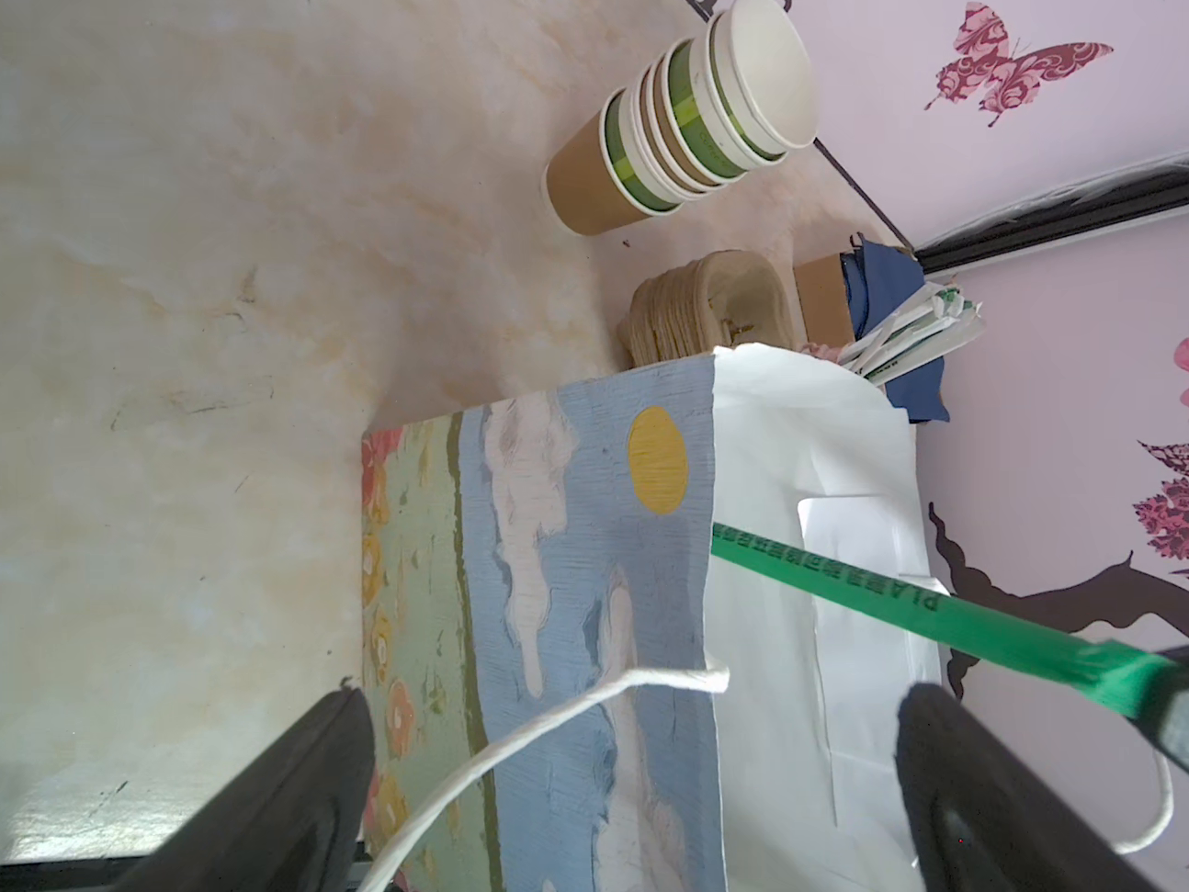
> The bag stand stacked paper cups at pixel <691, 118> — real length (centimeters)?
19.8 centimeters or so.
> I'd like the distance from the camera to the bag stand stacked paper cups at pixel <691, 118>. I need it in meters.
Depth: 0.362 meters.
